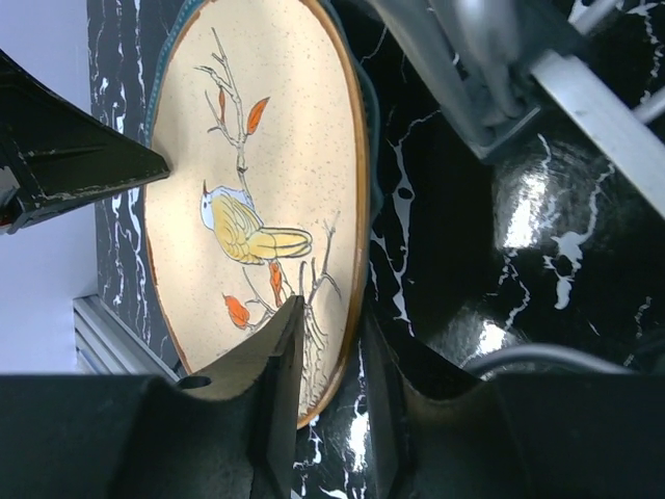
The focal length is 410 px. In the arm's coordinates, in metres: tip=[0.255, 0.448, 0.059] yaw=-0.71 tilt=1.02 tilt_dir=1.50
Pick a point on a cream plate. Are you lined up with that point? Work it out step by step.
Cream plate: pixel (257, 220)
Where the gripper would land if it went straight down: (346, 303)
Error right in the picture ~ -0.062 m
Error up in the picture ~ 0.030 m
Picture right, in the arm's axes = (cos(yaw), sin(yaw)) = (cos(-0.71), sin(-0.71)) = (0.758, -0.652)
Picture up, in the arm's axes = (-sin(yaw), cos(yaw)) = (0.652, 0.758)
Move = error right * picture right + error up * picture up = -0.062 * (0.758, -0.652) + 0.030 * (0.652, 0.758) = (-0.027, 0.063) m
New position = tip + move = (0.255, 0.448) + (-0.027, 0.063) = (0.228, 0.511) m
Distance to move = sqrt((-0.027)**2 + 0.063**2) = 0.069 m
Lined up (within 0.02 m)? 0.069 >= 0.02, so no
